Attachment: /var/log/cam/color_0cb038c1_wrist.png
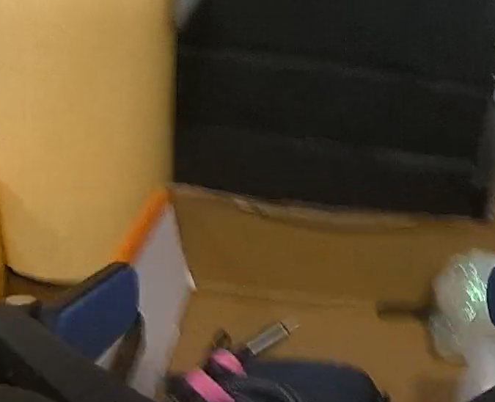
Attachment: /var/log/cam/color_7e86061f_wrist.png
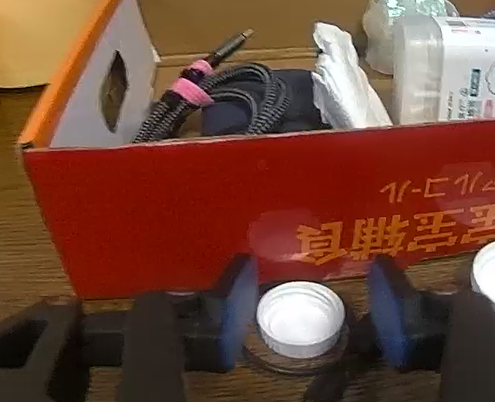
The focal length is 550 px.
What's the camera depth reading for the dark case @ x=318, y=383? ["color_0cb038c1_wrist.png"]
23.7 centimeters
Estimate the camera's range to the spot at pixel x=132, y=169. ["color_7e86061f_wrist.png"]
16.8 centimeters
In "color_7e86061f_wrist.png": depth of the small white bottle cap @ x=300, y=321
18.4 centimeters
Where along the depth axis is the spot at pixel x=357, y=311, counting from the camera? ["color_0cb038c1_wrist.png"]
33.0 centimeters
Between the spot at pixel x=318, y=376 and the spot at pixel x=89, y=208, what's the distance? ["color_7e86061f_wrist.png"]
9.3 centimeters
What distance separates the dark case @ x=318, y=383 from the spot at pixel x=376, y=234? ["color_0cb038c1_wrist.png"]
10.4 centimeters
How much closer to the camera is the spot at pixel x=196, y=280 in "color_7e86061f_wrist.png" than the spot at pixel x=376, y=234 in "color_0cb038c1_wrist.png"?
10.5 centimeters
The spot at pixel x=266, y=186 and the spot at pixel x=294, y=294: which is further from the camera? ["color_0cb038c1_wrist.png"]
the spot at pixel x=266, y=186
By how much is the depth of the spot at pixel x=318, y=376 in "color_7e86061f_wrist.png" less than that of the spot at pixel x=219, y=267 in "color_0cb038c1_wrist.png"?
15.9 centimeters
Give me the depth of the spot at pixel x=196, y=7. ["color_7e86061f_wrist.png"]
36.0 centimeters
